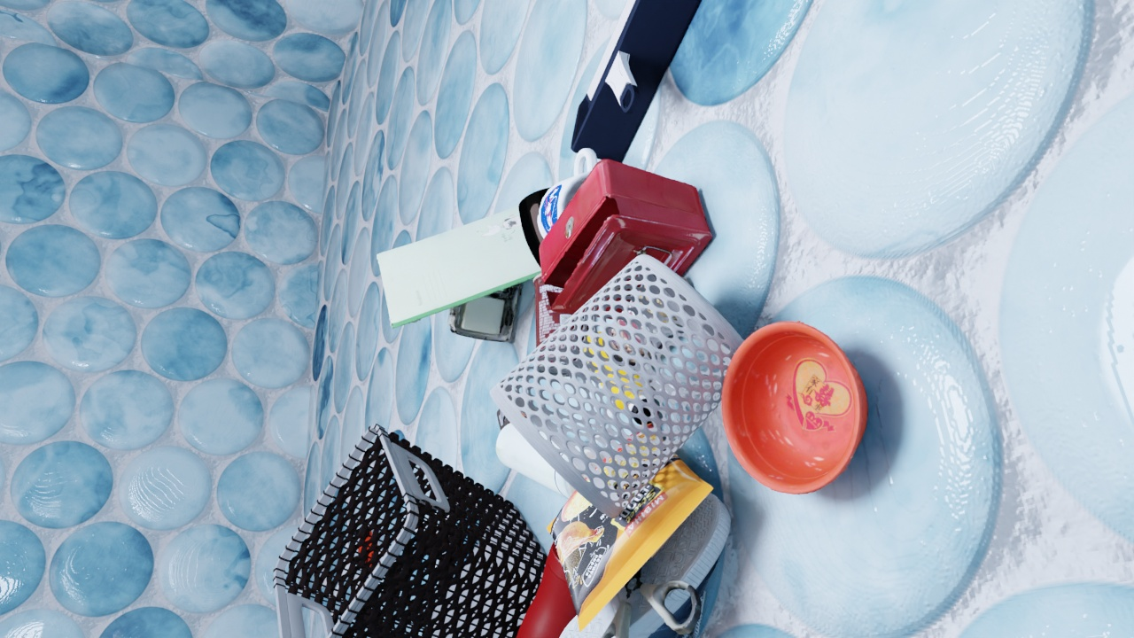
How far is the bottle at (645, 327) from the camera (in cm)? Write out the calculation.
Edges: (590, 320), (701, 320)
True span across the line of sight ≈ 11.6 cm
Apparent span = 701 - 590 = 111 px
Focal length ≈ 810 px
Depth = focal length × true span / apparent span = 810 × 11.6 / 111 = 84.6 cm
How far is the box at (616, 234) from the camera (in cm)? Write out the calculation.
Edges: (543, 238), (712, 238)
True span across the line of sight ≈ 17.6 cm
Apparent span = 712 - 543 = 169 px
Depth = focal length × true span / apparent span = 810 × 17.6 / 169 = 84.4 cm
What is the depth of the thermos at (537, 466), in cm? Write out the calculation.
Edges: (502, 428), (569, 497)
True span across the line of sight ≈ 11.9 cm
Apparent span = √((569 - 502)² + (497 - 428)²) = 96 px
Depth = focal length × true span / apparent span = 810 × 11.9 / 96 = 100.4 cm
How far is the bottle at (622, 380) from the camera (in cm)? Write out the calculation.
Edges: (583, 336), (653, 425)
True span across the line of sight ≈ 12.5 cm
Apparent span = √((653 - 583)² + (425 - 336)²) = 113 px
Depth = focal length × true span / apparent span = 810 × 12.5 / 113 = 89.6 cm
